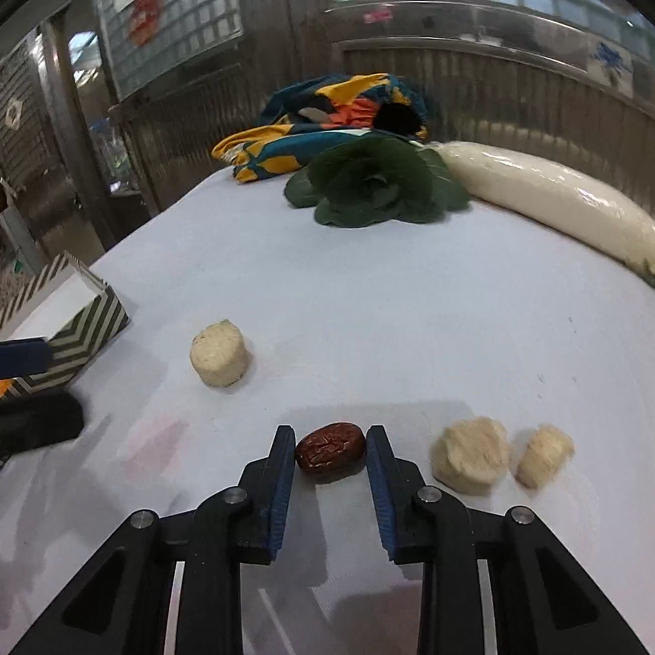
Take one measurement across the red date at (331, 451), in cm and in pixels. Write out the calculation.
True size ~ 1.9 cm
Endpoints: (321, 427), (340, 472)
Size in the image = sqrt((340 - 321)**2 + (472 - 427)**2) = 49 px
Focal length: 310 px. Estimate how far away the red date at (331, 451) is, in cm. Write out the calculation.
Depth = focal length * true size / size in the image = 310 * 1.9 / 49 = 12.0 cm
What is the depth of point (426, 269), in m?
0.201
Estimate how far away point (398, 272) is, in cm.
20.2
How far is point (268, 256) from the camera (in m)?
0.236
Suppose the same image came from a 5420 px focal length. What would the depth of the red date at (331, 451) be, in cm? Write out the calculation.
Depth = focal length * true size / size in the image = 5420 * 1.9 / 49 = 210.2 cm
